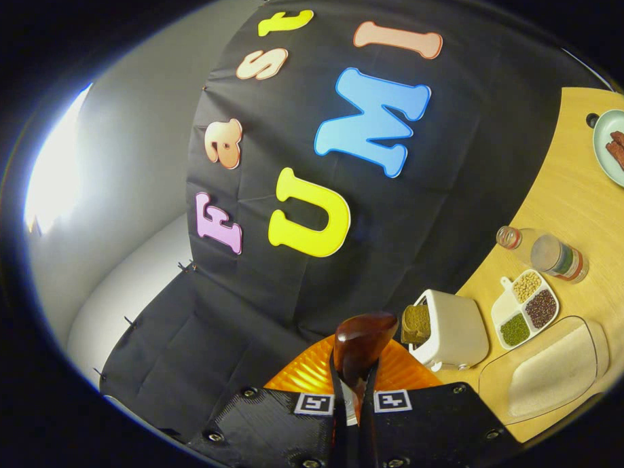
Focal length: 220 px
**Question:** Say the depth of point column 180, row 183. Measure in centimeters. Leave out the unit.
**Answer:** 221.4

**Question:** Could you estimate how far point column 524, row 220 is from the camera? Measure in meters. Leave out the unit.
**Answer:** 0.352

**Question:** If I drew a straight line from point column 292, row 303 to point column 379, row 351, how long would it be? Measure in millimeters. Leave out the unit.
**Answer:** 918

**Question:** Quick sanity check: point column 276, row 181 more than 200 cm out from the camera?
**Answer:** No.

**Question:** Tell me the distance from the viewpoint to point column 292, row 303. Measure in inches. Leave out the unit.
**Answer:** 37.4

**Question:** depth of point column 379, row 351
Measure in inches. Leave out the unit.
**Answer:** 3.4

